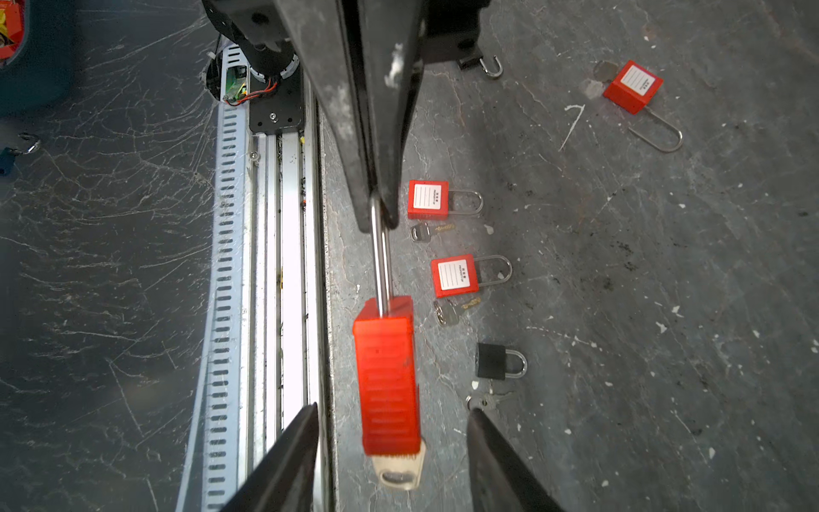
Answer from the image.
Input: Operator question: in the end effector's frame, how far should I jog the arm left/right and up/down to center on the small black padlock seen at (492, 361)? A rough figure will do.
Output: Right by 10 centimetres and down by 14 centimetres.
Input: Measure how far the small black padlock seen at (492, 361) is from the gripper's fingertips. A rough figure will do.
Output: 23 centimetres.
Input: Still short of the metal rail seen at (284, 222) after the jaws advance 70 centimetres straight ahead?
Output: No.
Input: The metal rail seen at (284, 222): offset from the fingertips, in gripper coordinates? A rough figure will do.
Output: Left by 13 centimetres, down by 4 centimetres and forward by 27 centimetres.
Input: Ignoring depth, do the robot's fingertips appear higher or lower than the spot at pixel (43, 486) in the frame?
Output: Higher.
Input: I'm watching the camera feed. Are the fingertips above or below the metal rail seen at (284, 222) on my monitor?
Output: Below.
